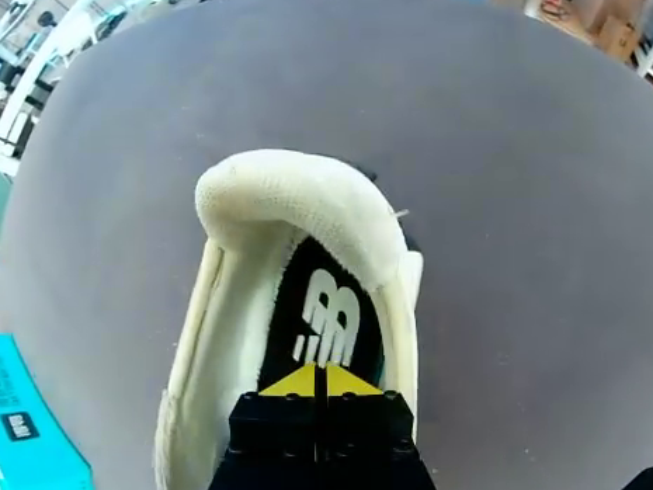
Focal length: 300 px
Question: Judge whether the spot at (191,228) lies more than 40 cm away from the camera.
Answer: no

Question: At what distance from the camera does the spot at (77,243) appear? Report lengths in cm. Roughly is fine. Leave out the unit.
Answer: 26

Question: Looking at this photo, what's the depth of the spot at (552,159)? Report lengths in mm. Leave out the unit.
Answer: 152

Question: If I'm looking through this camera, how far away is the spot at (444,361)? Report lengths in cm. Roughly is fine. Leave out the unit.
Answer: 15

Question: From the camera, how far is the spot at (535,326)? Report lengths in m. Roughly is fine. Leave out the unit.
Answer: 0.14

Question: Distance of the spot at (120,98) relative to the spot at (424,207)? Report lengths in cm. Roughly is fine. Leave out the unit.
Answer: 39

